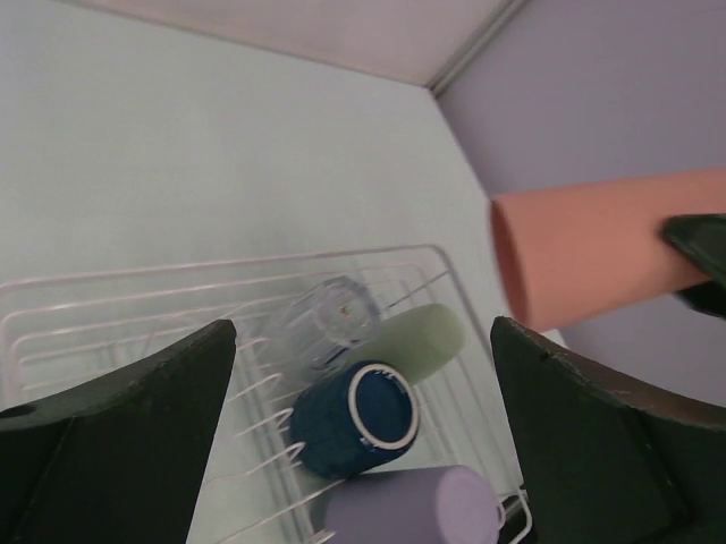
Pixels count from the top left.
Q: Along the approach direction, how far is the dish rack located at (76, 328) past the fingertips?
A: 112 mm forward.
Q: how far the salmon-pink tumbler from gripper fingers
A: About 139 mm.
Q: State the lateral offset of the dish rack with respect to the gripper tips.
A: 232 mm to the left, approximately.
